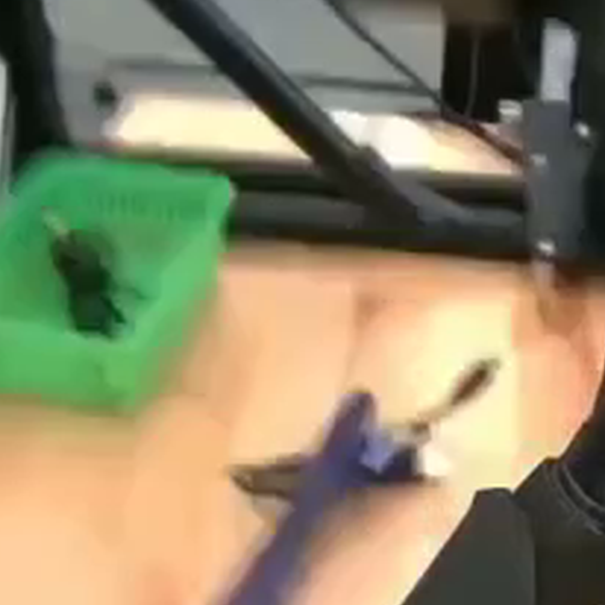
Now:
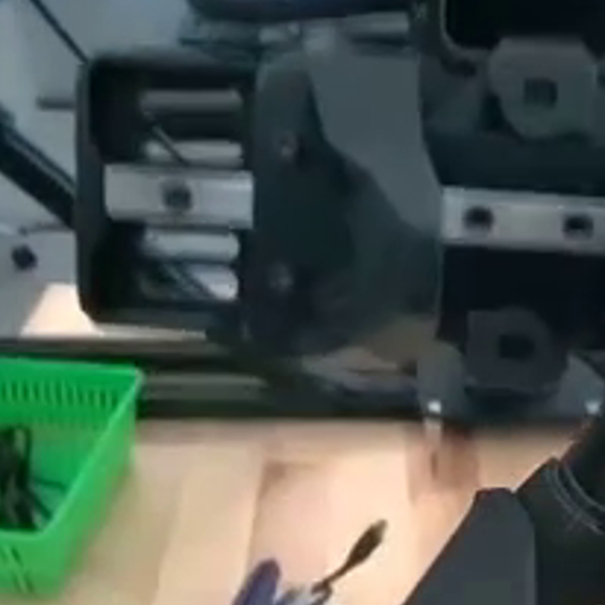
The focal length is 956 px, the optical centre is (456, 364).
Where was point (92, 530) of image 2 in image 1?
[176, 345]
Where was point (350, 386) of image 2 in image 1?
[456, 219]
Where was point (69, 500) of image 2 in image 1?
[151, 313]
